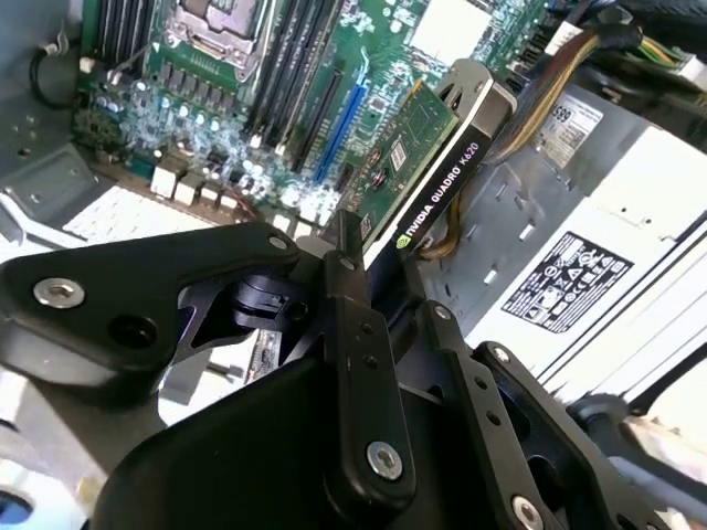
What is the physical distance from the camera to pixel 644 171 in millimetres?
228

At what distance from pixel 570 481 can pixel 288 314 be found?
0.235 feet

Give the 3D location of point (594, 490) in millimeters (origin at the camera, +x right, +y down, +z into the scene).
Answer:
(44, 42, 79)

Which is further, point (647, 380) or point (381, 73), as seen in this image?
point (647, 380)

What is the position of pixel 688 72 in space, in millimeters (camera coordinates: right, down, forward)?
(200, -114, 257)

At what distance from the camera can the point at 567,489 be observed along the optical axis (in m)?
0.086

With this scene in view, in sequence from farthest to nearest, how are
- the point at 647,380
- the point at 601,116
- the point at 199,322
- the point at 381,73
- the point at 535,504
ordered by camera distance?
the point at 647,380, the point at 381,73, the point at 601,116, the point at 199,322, the point at 535,504

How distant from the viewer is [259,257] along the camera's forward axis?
0.101 meters

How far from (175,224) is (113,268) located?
29.7 centimetres

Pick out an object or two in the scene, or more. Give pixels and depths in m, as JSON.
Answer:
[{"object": "gpu", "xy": [425, 155], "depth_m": 0.128}]

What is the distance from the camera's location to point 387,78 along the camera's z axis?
1.116ft

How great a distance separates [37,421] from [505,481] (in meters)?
0.070

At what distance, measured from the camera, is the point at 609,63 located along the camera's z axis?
276 mm

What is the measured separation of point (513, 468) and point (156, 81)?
1.233 ft

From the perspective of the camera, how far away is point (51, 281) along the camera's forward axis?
0.066 meters

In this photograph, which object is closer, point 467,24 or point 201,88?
point 467,24

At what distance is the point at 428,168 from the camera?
0.127 metres

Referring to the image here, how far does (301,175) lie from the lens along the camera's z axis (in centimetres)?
38.5
